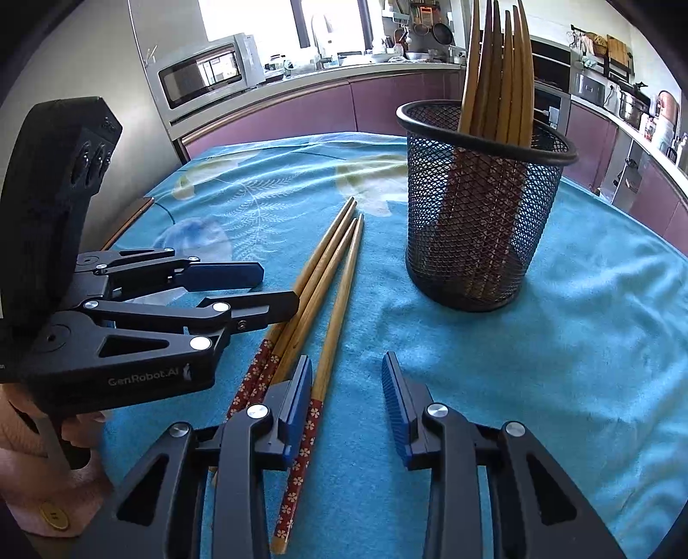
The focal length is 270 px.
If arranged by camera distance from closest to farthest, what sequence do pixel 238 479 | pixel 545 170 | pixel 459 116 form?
1. pixel 238 479
2. pixel 545 170
3. pixel 459 116

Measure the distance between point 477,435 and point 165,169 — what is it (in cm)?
70.8

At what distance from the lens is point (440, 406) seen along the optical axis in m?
0.08

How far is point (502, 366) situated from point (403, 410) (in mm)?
71

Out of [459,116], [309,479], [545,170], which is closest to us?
[545,170]

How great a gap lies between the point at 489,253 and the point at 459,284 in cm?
2.6

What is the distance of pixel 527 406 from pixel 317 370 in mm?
108

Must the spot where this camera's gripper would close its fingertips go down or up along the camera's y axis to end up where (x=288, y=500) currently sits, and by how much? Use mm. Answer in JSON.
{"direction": "down", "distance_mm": 51}

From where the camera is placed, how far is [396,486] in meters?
0.09

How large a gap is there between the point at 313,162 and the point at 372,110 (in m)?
1.02

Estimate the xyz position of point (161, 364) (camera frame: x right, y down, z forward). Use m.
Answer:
(-0.057, 0.021, 0.066)

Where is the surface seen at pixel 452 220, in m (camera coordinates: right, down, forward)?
(0.047, -0.034, 0.106)

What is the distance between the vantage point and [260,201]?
24.7cm

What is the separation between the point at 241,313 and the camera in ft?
0.38

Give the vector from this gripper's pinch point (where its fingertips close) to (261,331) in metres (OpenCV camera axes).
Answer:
(-0.051, -0.016, 0.022)

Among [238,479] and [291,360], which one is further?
[291,360]

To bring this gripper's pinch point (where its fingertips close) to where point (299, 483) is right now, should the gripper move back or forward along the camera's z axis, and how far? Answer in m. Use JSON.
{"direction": "back", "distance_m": 0.036}

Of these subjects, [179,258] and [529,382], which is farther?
[179,258]

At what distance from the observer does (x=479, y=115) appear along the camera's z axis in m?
0.11

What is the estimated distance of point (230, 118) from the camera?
595mm

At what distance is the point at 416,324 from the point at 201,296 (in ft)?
0.50

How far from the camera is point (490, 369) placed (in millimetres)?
116

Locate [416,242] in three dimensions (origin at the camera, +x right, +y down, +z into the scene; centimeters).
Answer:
(3.9, -3.1, 14.0)

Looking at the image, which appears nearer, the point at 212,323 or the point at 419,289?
the point at 212,323

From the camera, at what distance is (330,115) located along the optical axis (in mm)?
857

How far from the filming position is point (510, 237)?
99 mm

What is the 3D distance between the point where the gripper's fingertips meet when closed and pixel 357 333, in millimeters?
22
